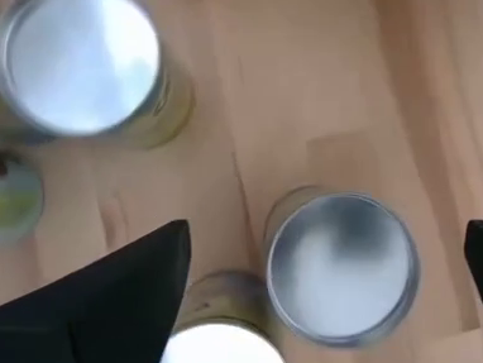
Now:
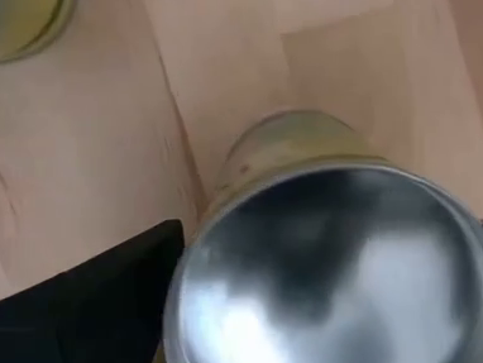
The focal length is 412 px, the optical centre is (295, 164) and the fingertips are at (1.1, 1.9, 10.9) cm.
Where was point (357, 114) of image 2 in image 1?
[349, 189]
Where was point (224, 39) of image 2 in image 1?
[273, 142]
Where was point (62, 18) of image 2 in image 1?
[183, 126]
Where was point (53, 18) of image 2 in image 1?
[181, 126]
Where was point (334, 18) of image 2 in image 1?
[337, 132]
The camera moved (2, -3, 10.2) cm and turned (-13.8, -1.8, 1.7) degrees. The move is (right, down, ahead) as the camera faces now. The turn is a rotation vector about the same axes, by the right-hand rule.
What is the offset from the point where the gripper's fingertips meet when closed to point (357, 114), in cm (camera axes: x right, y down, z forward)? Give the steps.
Same point in image 1: (349, 189)
Lens distortion: small
Corrected for the turn = (349, 189) rotated by (13.8, 1.8, -1.7) degrees = (362, 87)
Parallax in y = 87 - 114 = -27 px
Pixels from centre = 87 - 164 = -77 px
Depth = (focal length × move down - pixels from centre × move ahead) / parallax = (412 × (-3) - (-77) × 10.2) / (-27) = (-1236 - (-785.4)) / (-27) = -450.6 / (-27) = 16.7 cm
Right of the camera = (x - centre x) × depth / focal length = (357 - 295) × 16.7 / 412 = 2.5 cm
Down from the camera = (y - centre y) × depth / focal length = (114 - 164) × 16.7 / 412 = -2.0 cm
Offset = (right, down, depth) - fingertips = (2.5, -2.0, 16.7) - (1.1, 1.9, 10.9) = (1.4, -3.9, 5.8) cm
Is that point where the fingertips would close? no
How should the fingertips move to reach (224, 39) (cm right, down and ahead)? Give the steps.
Same point in image 1: (273, 142)
Lens distortion: small
Corrected for the turn = (273, 142) rotated by (13.8, 1.8, -1.7) degrees = (283, 40)
Parallax in x = 283 - 224 = 59 px
Pixels from centre = 283 - 295 = -12 px
Depth = (focal length × move right - pixels from centre × move ahead) / parallax = (412 × 2 - (-12) × 10.2) / 59 = (824 - (-122.4)) / 59 = 946.4 / 59 = 16.0 cm
Right of the camera = (x - centre x) × depth / focal length = (224 - 295) × 16.0 / 412 = -2.8 cm
Down from the camera = (y - centre y) × depth / focal length = (39 - 164) × 16.0 / 412 = -4.9 cm
Offset = (right, down, depth) - fingertips = (-2.8, -4.9, 16.0) - (1.1, 1.9, 10.9) = (-3.9, -6.8, 5.1) cm
Is that point where the fingertips would close? no
